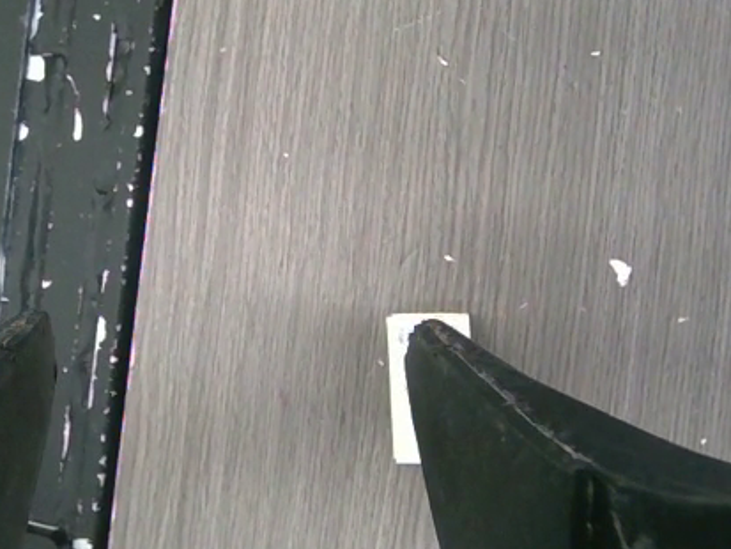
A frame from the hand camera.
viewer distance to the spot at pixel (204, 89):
0.318 m
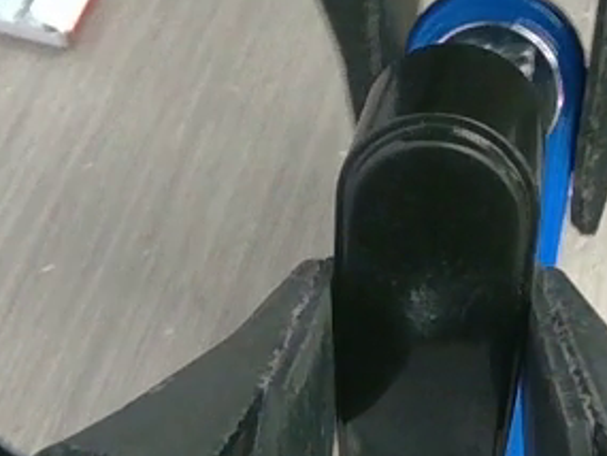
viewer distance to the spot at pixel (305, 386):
0.106 m
